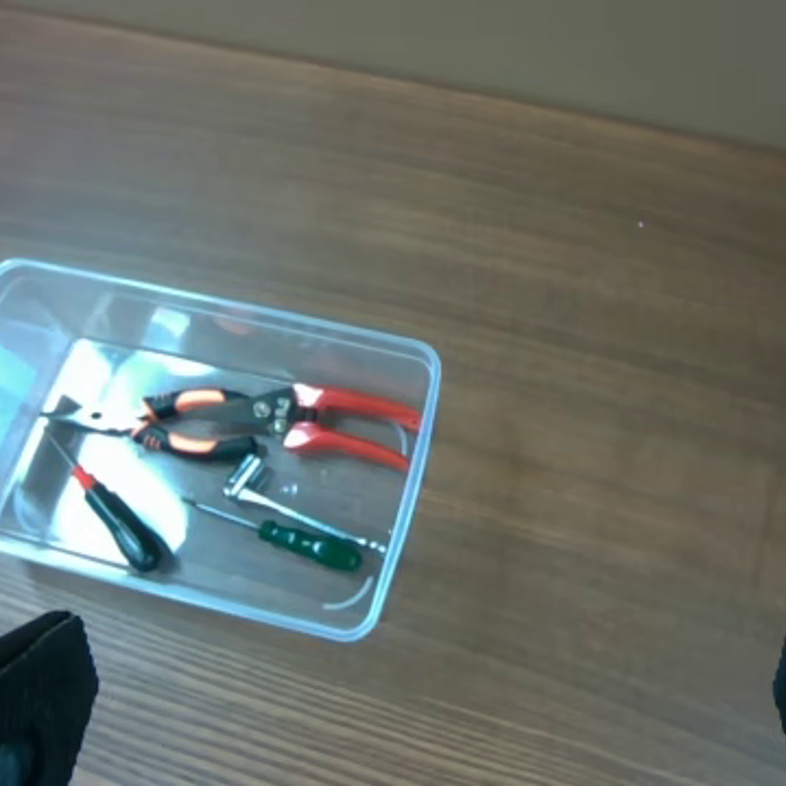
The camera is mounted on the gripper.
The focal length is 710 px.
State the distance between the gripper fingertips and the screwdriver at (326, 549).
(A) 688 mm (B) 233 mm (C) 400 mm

C

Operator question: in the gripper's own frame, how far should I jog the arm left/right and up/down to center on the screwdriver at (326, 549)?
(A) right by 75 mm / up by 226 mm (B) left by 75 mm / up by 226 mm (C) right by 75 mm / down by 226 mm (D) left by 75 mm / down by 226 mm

D

